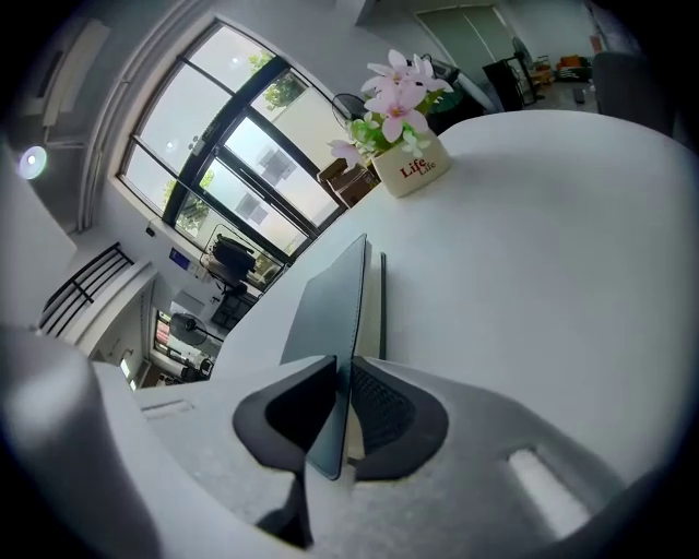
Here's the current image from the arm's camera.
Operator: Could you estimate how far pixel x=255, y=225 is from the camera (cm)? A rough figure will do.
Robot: 278 centimeters
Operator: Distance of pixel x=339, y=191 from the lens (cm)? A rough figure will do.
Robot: 211 centimeters
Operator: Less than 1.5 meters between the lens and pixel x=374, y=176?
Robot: nope
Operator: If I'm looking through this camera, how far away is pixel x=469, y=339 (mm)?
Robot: 94 millimeters
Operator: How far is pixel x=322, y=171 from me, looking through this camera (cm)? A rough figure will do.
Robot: 209 centimeters
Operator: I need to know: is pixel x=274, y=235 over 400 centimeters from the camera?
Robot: nope
